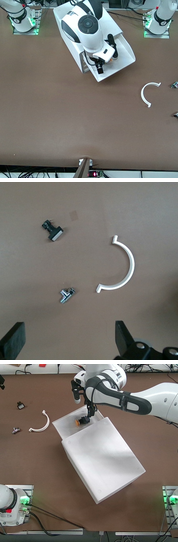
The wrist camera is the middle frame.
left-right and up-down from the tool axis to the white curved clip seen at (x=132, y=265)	Right: 17.8 centimetres / up: 3.7 centimetres
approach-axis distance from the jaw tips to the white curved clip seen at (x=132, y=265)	33.6 centimetres
